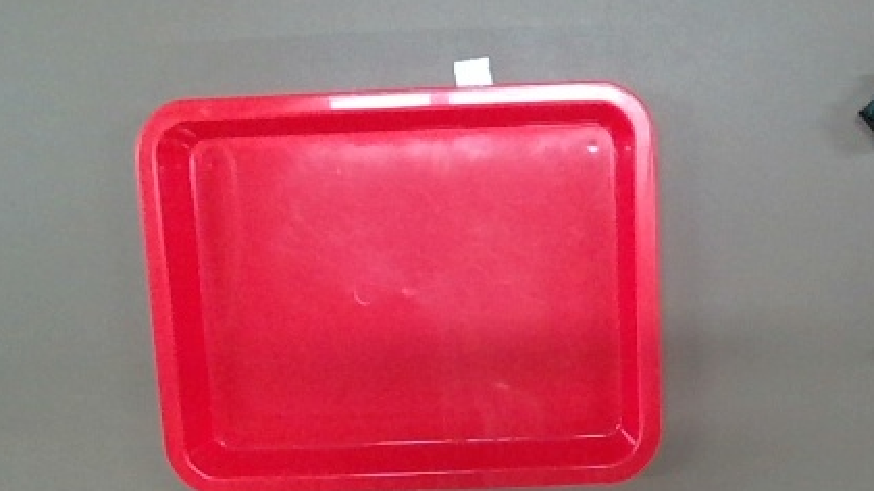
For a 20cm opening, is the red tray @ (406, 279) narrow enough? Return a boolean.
false
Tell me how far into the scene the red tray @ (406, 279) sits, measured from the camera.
54.9cm
